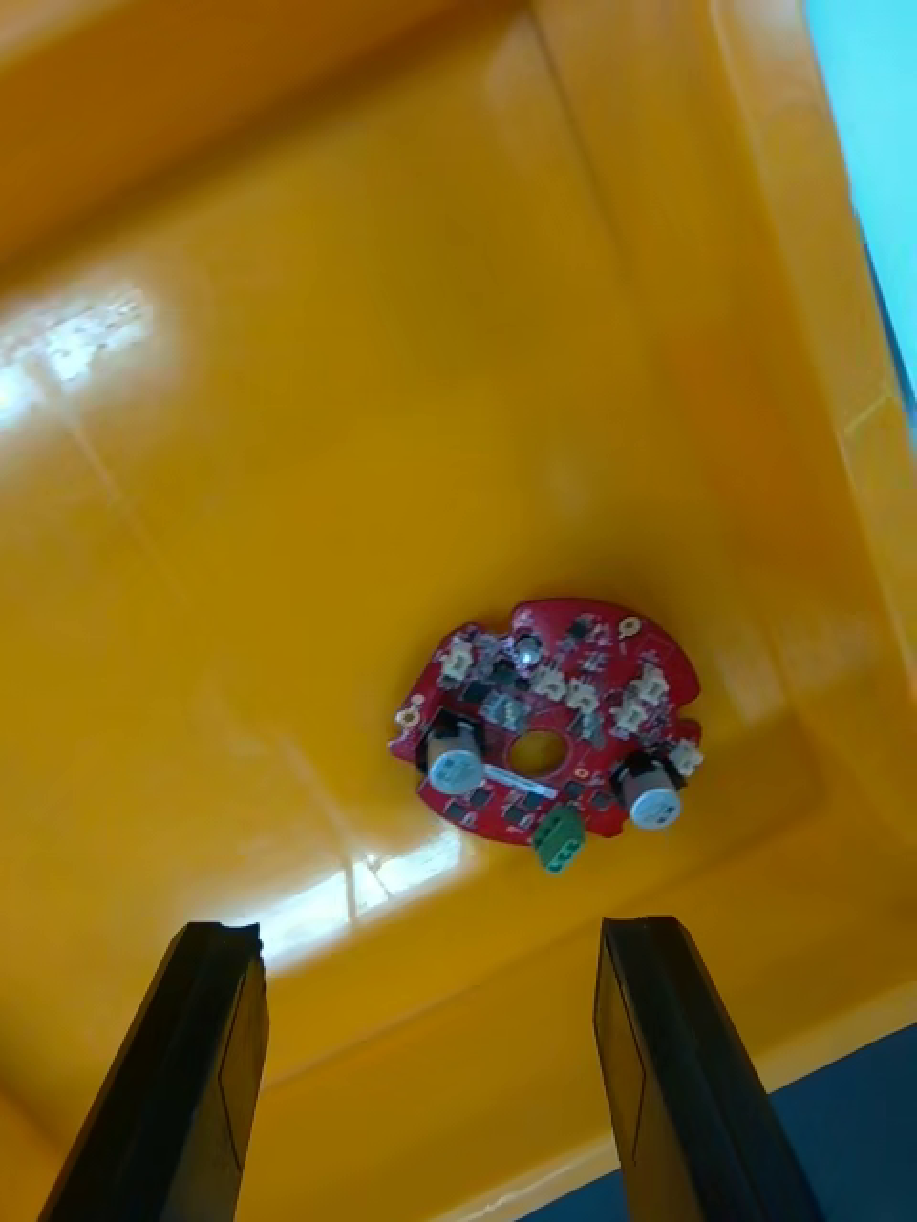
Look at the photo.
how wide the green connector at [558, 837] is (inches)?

About 0.7 in

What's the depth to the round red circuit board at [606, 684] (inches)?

About 8.7 in

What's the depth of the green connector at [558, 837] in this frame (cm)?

About 23.4 cm

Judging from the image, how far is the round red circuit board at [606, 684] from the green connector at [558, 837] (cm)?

About 5.2 cm

